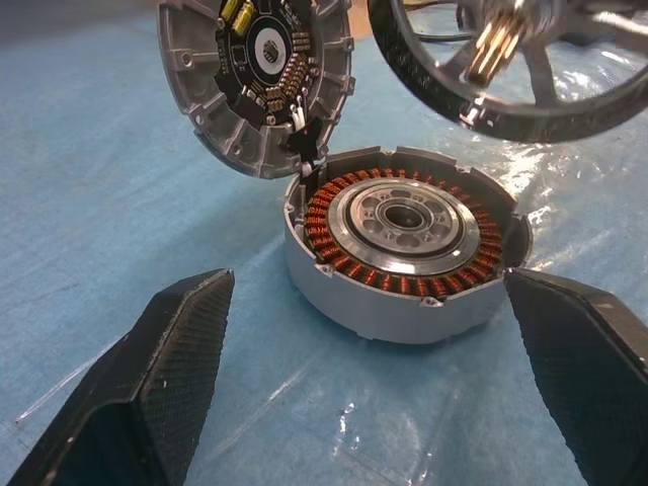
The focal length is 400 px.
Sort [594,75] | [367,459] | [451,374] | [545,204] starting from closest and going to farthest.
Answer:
[367,459]
[451,374]
[545,204]
[594,75]

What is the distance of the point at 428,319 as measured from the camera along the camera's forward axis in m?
0.13

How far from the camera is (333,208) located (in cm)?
16.0

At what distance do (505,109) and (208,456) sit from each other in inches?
5.19

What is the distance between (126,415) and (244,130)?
107 mm

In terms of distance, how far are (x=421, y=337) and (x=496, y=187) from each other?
7.6 cm

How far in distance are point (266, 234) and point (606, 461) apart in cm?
14.7

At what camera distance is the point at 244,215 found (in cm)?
19.5

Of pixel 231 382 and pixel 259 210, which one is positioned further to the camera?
pixel 259 210

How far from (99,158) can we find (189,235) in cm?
9.1

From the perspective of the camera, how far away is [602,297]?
7.4 cm

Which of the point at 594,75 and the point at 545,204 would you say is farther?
the point at 594,75

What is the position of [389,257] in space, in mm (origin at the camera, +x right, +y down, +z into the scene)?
(23, 5, 141)

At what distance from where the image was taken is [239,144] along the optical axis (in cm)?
14.0

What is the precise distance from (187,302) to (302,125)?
10.6 cm

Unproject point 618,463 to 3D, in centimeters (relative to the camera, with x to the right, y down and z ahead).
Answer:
(4.7, 3.5, 6.4)

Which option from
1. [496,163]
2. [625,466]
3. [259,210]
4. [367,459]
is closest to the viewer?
[625,466]

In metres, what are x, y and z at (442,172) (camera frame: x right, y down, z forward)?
(0.054, -0.033, 0.183)

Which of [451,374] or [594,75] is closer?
[451,374]

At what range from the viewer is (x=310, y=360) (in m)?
0.14

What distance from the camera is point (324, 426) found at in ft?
0.41

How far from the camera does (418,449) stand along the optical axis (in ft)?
0.40

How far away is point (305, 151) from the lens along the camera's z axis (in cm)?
16.5
